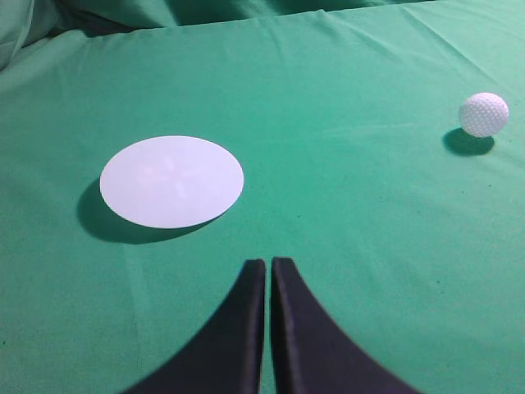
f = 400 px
With x growing to the right, is centre_x minus the white dimpled ball's x greater than zero?
Answer:
no
If the gripper visits the white dimpled ball and then comes home, is the homeward part of the trip rightward as seen from the wrist camera?
Answer:
no
